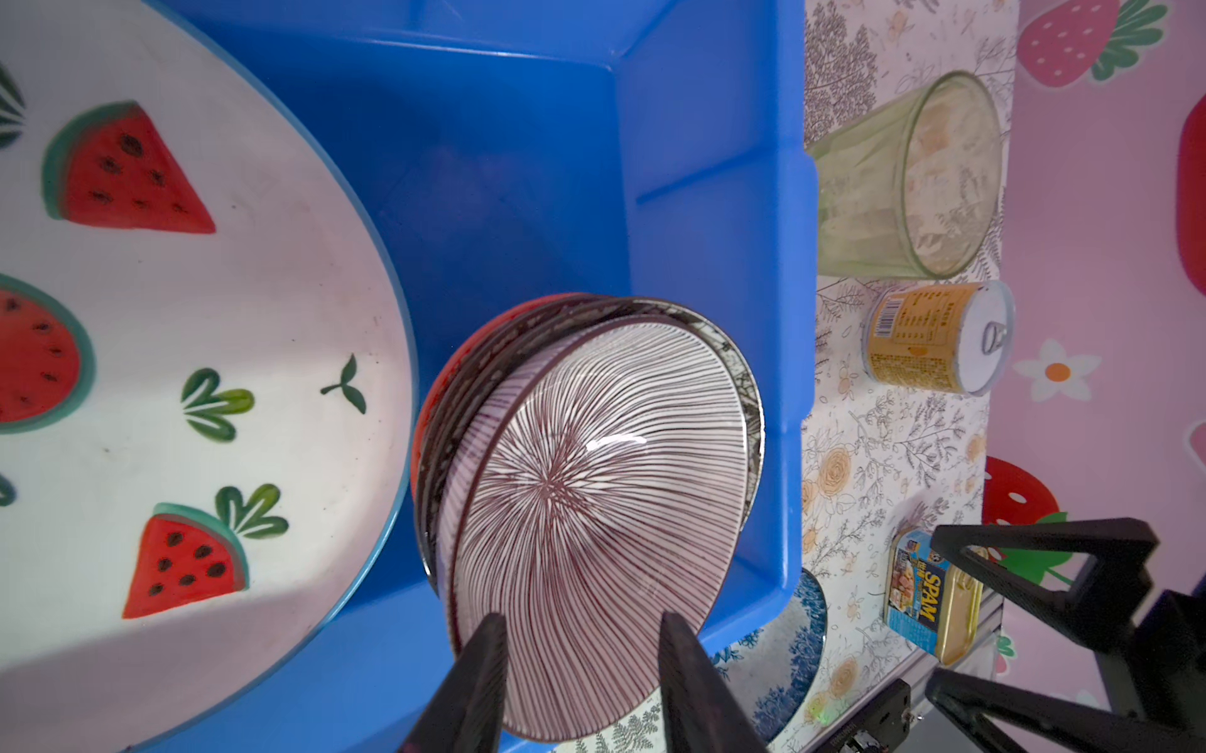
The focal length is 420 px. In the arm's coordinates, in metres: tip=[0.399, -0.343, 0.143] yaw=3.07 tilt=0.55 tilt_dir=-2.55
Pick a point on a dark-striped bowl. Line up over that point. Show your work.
Dark-striped bowl: pixel (600, 496)
Going straight down, the gripper lands at: (513, 538)
Error right in the image ≈ 0.036 m
Error up in the image ≈ 0.006 m
Image right, in the arm's axes = (cos(yaw), sin(yaw)) = (cos(3.07), sin(3.07)) = (-0.997, 0.072)
Image up, in the arm's axes = (-sin(yaw), cos(yaw)) = (-0.072, -0.997)
Move = error right × image right + error up × image up = 0.036 × (-0.997, 0.072) + 0.006 × (-0.072, -0.997) = (-0.036, -0.003) m
Goal = tip + move = (0.399, -0.343) + (-0.036, -0.003) = (0.363, -0.346) m
Length of the move = √((-0.036)² + (-0.003)²) = 0.036 m
Already lined up (within 0.02 m)? 0.036 ≥ 0.02, so no
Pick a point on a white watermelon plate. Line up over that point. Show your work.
White watermelon plate: pixel (195, 358)
Going straight down, the gripper lands at: (513, 538)
Error right in the image ≈ -0.086 m
Error up in the image ≈ 0.056 m
Image right, in the arm's axes = (cos(yaw), sin(yaw)) = (cos(3.07), sin(3.07)) = (-0.997, 0.072)
Image up, in the arm's axes = (-sin(yaw), cos(yaw)) = (-0.072, -0.997)
Move = error right × image right + error up × image up = -0.086 × (-0.997, 0.072) + 0.056 × (-0.072, -0.997) = (0.082, -0.062) m
Goal = tip + move = (0.399, -0.343) + (0.082, -0.062) = (0.481, -0.405) m
Length of the move = √(0.082² + (-0.062)²) = 0.103 m
Already lined up (within 0.02 m)? 0.103 ≥ 0.02, so no
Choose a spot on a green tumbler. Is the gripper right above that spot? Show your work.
Green tumbler: pixel (906, 176)
Going straight down, the gripper lands at: (513, 538)
Error right in the image ≈ 0.188 m
Error up in the image ≈ 0.130 m
Image right, in the arm's axes = (cos(yaw), sin(yaw)) = (cos(3.07), sin(3.07)) = (-0.997, 0.072)
Image up, in the arm's axes = (-sin(yaw), cos(yaw)) = (-0.072, -0.997)
Move = error right × image right + error up × image up = 0.188 × (-0.997, 0.072) + 0.130 × (-0.072, -0.997) = (-0.197, -0.116) m
Goal = tip + move = (0.399, -0.343) + (-0.197, -0.116) = (0.202, -0.459) m
Length of the move = √((-0.197)² + (-0.116)²) = 0.229 m
Lined up (within 0.02 m)? 0.229 ≥ 0.02, so no
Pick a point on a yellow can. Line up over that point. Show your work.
Yellow can: pixel (939, 339)
Going straight down, the gripper lands at: (513, 538)
Error right in the image ≈ 0.307 m
Error up in the image ≈ 0.058 m
Image right, in the arm's axes = (cos(yaw), sin(yaw)) = (cos(3.07), sin(3.07)) = (-0.997, 0.072)
Image up, in the arm's axes = (-sin(yaw), cos(yaw)) = (-0.072, -0.997)
Move = error right × image right + error up × image up = 0.307 × (-0.997, 0.072) + 0.058 × (-0.072, -0.997) = (-0.310, -0.036) m
Goal = tip + move = (0.399, -0.343) + (-0.310, -0.036) = (0.089, -0.379) m
Length of the move = √((-0.310)² + (-0.036)²) = 0.312 m
Already lined up (within 0.02 m)? 0.312 ≥ 0.02, so no
